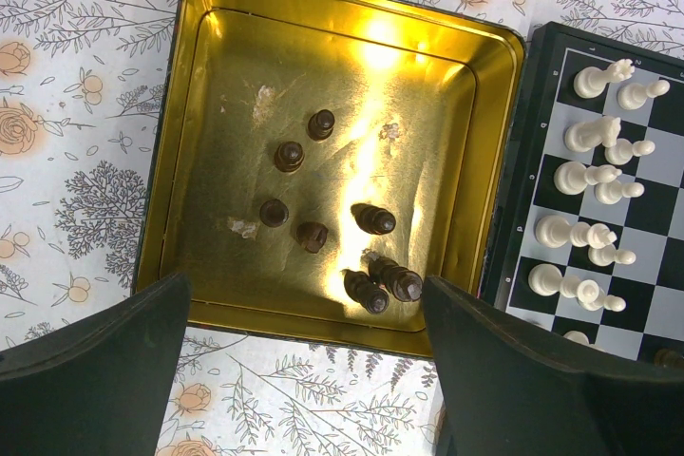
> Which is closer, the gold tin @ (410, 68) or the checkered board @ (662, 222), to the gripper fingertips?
The gold tin.
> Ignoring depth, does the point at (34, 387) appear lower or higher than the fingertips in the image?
Lower.
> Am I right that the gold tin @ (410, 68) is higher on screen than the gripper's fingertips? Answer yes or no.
Yes.
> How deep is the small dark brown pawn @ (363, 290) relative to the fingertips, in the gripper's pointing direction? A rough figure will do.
35 mm.
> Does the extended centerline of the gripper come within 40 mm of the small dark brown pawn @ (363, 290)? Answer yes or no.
No.
